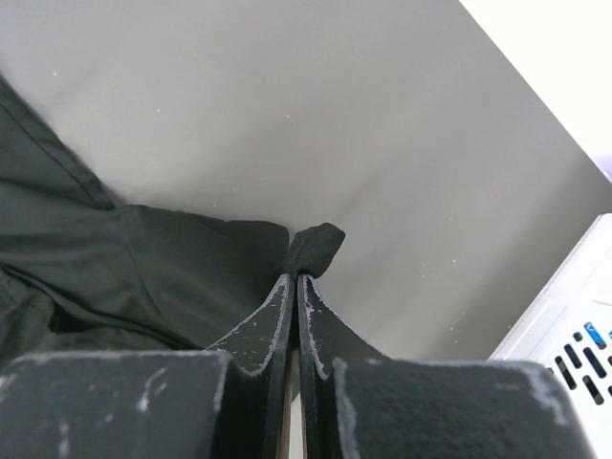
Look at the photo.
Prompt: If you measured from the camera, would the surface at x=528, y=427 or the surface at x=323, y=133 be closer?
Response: Looking at the surface at x=528, y=427 and the surface at x=323, y=133, the camera sits closer to the surface at x=528, y=427.

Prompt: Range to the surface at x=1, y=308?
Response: The camera depth at the surface at x=1, y=308 is 10.2 inches.

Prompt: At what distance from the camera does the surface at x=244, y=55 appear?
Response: The z-distance from the camera to the surface at x=244, y=55 is 11.0 inches.

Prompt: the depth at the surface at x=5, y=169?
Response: Along the camera's viewing axis, the surface at x=5, y=169 is 10.2 inches out.

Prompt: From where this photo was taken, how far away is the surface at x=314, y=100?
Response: Measured from the camera, the surface at x=314, y=100 is 11.3 inches away.

